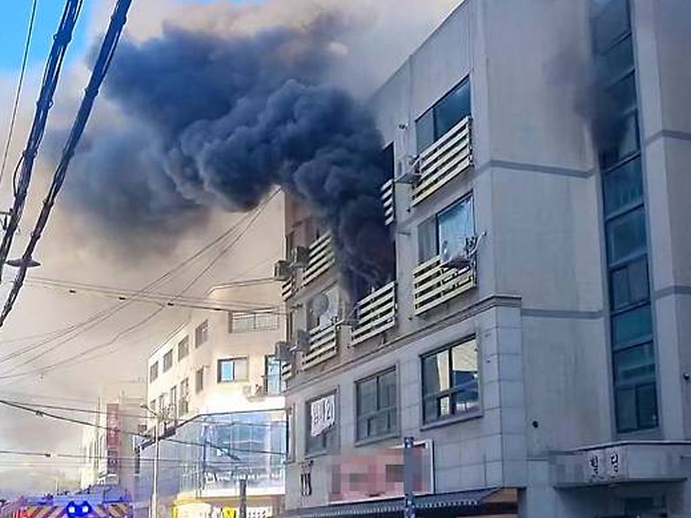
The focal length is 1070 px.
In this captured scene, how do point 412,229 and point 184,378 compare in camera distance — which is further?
point 184,378

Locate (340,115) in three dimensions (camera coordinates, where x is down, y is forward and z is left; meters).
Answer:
(-3.26, 24.38, 0.12)

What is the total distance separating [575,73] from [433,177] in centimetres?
329

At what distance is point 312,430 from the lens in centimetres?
2734

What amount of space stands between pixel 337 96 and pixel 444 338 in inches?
287

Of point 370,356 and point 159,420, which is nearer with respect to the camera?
point 370,356

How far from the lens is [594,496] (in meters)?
17.8

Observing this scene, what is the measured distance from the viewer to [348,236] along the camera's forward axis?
23610 mm

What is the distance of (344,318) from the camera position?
24.5 metres

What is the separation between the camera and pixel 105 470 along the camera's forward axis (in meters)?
77.7

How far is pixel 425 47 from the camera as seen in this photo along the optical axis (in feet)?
70.3

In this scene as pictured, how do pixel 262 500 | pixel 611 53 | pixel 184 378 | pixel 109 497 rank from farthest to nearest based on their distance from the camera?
pixel 184 378 > pixel 262 500 > pixel 611 53 > pixel 109 497

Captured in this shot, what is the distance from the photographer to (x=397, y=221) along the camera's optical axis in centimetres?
2241

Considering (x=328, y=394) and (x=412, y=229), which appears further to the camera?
(x=328, y=394)

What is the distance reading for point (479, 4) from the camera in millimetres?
18997

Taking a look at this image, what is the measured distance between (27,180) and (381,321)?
11.4 metres

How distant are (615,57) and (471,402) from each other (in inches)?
253

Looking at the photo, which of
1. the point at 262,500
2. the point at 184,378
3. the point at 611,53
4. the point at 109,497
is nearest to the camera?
the point at 109,497

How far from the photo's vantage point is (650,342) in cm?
1719

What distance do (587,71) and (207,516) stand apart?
124 feet

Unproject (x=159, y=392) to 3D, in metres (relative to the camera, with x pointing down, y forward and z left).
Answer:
(8.45, 67.74, 11.82)

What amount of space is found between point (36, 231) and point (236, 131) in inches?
481

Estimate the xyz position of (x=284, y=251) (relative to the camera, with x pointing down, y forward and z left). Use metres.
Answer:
(-0.23, 30.66, 1.75)
